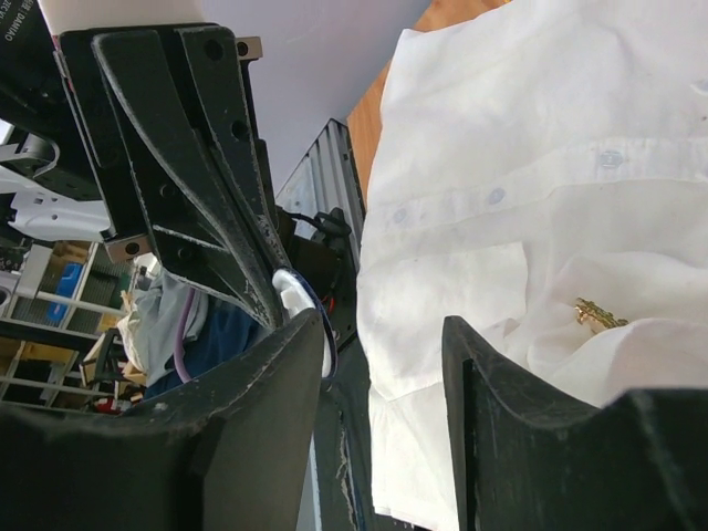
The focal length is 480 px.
How much further along its pointing direction must the tool tip go to reach the level of the garment at 595,172?
140 mm
Q: lateral offset of the gold brooch at 595,315 from the end effector's fingertips.
Right: 96 mm
Lateral shift needed to align the end effector with the garment at 595,172?
Right: 121 mm
What advance is still needed to bring the fingertips level with the gold brooch at 595,315?
39 mm
